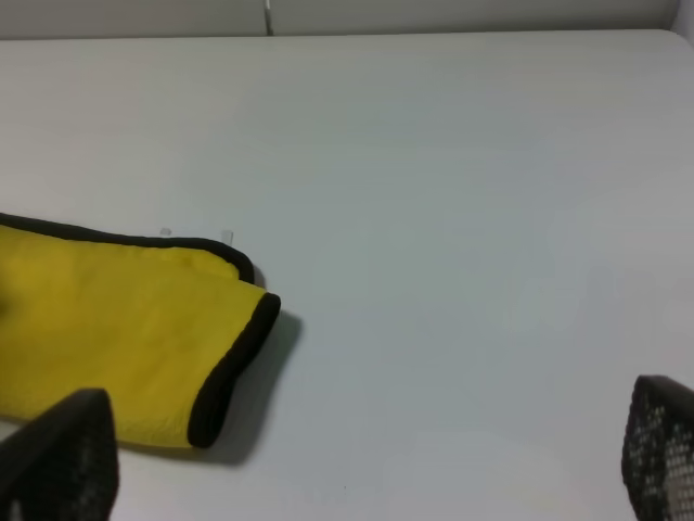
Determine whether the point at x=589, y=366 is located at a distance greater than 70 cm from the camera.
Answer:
no
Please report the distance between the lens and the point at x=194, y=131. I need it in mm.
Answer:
Somewhere near 603 mm.
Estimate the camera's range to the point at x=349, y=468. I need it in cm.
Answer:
Roughly 39 cm from the viewpoint.
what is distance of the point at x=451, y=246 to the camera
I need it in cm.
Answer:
That's 51 cm.
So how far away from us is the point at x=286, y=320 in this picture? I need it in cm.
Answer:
Maybe 46 cm.
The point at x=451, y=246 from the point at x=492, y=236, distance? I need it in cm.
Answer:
My estimate is 4 cm.
